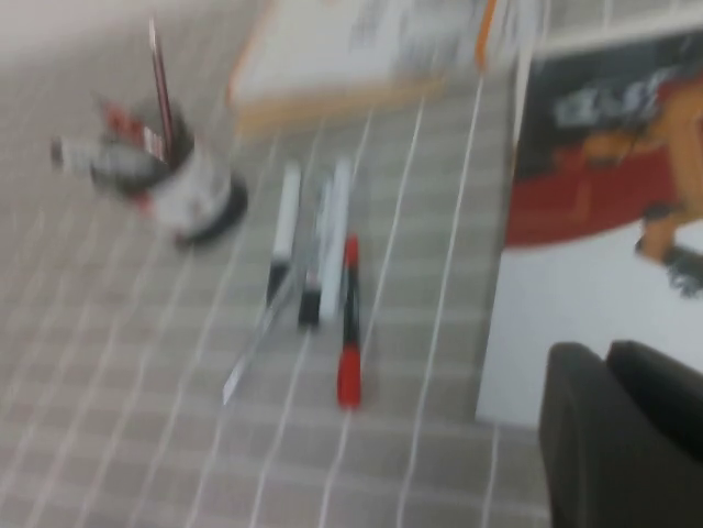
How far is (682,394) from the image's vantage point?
9.3cm

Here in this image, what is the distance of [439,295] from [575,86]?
17.3cm

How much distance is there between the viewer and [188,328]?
514 mm

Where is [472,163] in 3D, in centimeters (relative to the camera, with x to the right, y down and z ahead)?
(9.4, -7.8, 48.0)

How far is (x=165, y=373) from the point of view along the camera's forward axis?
0.50m

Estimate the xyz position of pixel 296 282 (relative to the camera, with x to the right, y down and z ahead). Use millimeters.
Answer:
(-35, 8, 490)

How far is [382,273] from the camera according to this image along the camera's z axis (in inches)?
18.20

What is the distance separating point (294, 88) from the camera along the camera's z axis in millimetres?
598

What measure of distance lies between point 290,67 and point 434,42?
0.481 ft

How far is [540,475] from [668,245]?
141mm

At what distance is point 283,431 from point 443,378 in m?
0.11

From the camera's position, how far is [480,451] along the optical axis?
364 mm

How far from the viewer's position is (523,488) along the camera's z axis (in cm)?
34.5

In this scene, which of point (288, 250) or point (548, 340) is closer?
point (548, 340)

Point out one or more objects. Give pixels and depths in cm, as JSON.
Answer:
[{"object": "smooth booklet", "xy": [571, 275], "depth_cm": 37.8}]

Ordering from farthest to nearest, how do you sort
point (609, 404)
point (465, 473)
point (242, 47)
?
1. point (242, 47)
2. point (465, 473)
3. point (609, 404)

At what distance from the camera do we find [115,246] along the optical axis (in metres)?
0.62

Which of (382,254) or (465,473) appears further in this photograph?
(382,254)
